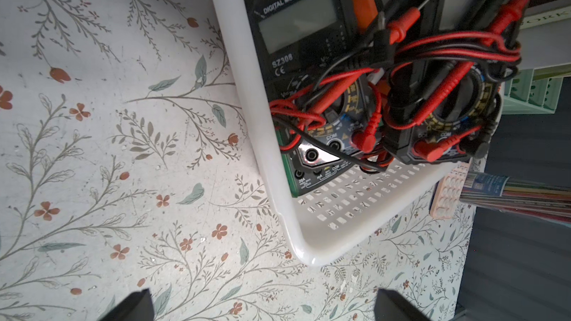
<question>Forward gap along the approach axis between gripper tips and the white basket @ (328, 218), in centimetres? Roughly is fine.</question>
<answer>12 cm</answer>
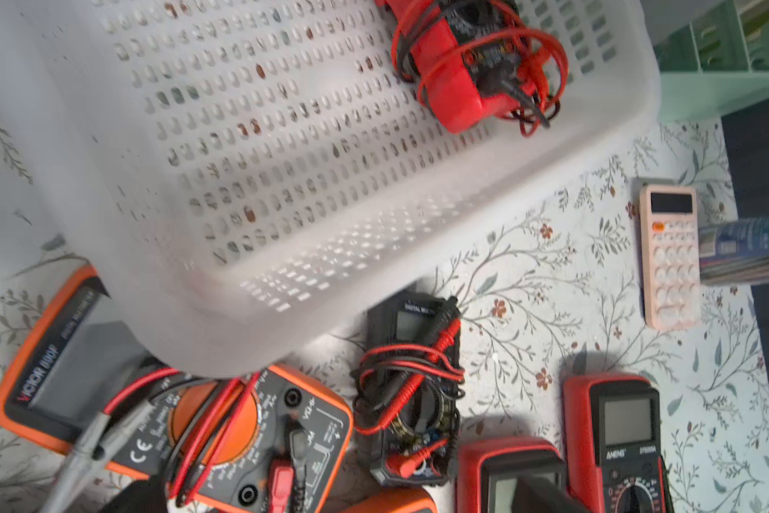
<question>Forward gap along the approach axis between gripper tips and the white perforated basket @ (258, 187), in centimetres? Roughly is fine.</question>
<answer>18 cm</answer>
